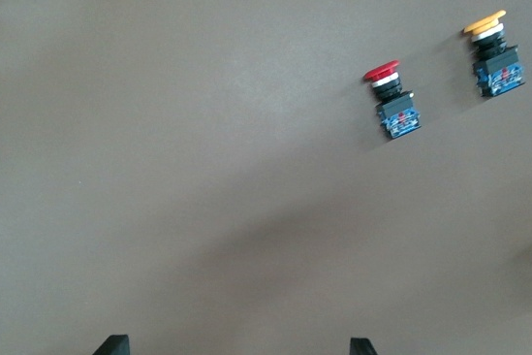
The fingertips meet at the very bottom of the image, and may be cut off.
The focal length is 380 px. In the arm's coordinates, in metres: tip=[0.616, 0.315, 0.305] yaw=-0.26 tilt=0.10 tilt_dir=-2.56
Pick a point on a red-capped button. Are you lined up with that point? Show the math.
Red-capped button: at (389, 68)
Spot straight below the gripper: (274, 211)
Offset right in the image ~ 0.124 m
Offset up in the image ~ 0.161 m
Image right, in the arm's axes = (cos(yaw), sin(yaw)) = (cos(-0.26), sin(-0.26)) = (0.966, -0.257)
Image up, in the arm's axes = (-sin(yaw), cos(yaw)) = (0.257, 0.966)
Move = offset right * image right + offset up * image up = 0.124 * (0.966, -0.257) + 0.161 * (0.257, 0.966) = (0.161, 0.124) m
Goal = tip + move = (0.616, 0.315) + (0.161, 0.124) = (0.777, 0.439) m
Length of the move = sqrt(0.161**2 + 0.124**2) = 0.203 m
Lined up (within 0.02 m)? 0.203 >= 0.02, so no
